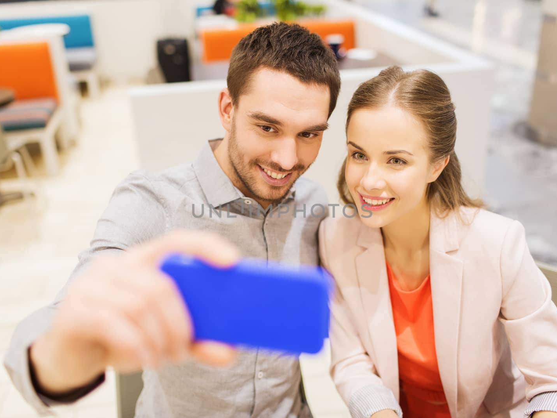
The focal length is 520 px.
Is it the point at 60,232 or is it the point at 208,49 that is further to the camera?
the point at 208,49

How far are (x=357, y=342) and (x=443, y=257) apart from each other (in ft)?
1.02

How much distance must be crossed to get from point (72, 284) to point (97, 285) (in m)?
0.49

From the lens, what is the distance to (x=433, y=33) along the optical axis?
965 cm

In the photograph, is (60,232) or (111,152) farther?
(111,152)

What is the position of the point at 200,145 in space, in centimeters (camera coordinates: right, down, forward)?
(-42, -35, 279)

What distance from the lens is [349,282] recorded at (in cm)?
131

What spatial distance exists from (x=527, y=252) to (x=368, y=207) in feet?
1.27

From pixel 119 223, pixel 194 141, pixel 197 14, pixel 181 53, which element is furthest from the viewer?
pixel 197 14

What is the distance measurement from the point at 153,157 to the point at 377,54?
2.49 metres

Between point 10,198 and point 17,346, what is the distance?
388 cm

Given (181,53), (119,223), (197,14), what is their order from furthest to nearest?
(197,14), (181,53), (119,223)

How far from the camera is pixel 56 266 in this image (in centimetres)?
328

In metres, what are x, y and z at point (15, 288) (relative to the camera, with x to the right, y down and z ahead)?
(-1.57, 0.47, 3.07)

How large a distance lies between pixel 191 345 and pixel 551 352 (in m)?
0.97

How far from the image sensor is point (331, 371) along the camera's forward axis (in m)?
1.37

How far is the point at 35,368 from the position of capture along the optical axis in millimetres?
610

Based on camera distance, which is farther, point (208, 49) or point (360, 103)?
point (208, 49)

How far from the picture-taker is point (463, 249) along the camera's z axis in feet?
4.01

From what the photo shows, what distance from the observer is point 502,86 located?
257 inches

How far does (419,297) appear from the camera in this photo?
51.4 inches

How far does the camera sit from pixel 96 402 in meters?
2.22

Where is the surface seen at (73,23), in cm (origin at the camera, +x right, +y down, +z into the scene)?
(-280, -254, 706)
